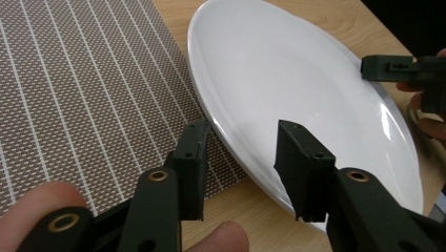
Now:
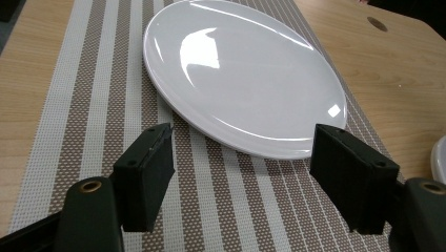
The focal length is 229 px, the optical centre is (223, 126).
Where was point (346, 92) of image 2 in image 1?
out of view
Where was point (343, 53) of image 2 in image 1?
out of view
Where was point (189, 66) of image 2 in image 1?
out of view
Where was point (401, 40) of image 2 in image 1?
out of view
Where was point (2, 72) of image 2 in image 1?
out of view
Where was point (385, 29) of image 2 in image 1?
out of view
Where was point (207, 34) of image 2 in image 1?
out of view
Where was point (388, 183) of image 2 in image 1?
on the gripper
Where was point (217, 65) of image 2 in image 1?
out of view
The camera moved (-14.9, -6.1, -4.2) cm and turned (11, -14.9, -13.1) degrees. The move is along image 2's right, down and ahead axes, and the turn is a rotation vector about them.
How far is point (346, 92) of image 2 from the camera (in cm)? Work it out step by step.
In image 1: out of view, so can't triangulate
Depth ≈ 27.2 cm
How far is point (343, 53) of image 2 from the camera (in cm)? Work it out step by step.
In image 1: out of view, so can't triangulate
Depth ≈ 33.3 cm
